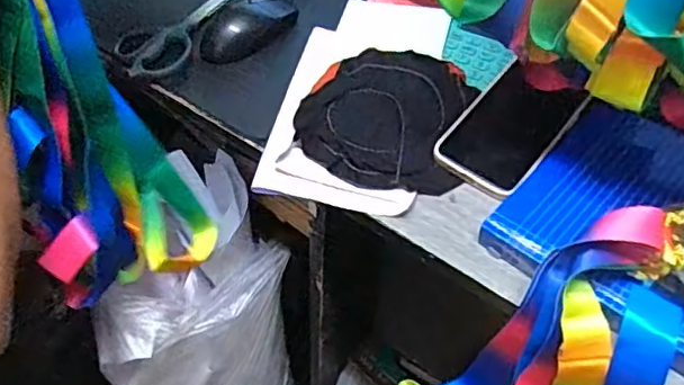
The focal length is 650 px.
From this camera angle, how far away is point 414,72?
59.4 centimetres

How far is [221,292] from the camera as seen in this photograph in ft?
2.097

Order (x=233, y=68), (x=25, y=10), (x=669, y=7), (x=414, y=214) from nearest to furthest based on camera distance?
(x=669, y=7) < (x=25, y=10) < (x=414, y=214) < (x=233, y=68)

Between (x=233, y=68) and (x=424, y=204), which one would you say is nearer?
(x=424, y=204)

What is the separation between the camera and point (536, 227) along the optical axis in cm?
48.1

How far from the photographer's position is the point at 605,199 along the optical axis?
1.639 ft

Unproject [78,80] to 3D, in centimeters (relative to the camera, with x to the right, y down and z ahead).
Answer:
(-20.0, -8.5, 46.7)

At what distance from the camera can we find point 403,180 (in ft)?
1.733

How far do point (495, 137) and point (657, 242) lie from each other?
15.7cm

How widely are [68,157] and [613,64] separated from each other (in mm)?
390

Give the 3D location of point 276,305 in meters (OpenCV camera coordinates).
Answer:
(-0.072, 0.121, 0.694)

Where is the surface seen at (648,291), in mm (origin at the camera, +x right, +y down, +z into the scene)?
(194, 62, 444)

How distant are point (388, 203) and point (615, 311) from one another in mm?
170

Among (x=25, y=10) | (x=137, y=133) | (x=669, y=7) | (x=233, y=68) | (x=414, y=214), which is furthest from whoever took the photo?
(x=233, y=68)

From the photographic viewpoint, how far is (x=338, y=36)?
0.631 m

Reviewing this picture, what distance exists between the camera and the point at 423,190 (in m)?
0.526

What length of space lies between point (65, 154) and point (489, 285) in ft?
1.085

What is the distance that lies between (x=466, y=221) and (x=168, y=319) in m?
0.304

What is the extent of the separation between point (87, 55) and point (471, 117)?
0.321m

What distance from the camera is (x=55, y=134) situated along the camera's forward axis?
1.548ft

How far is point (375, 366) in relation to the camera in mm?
823

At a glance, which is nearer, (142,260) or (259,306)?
(142,260)

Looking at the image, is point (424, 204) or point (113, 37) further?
point (113, 37)
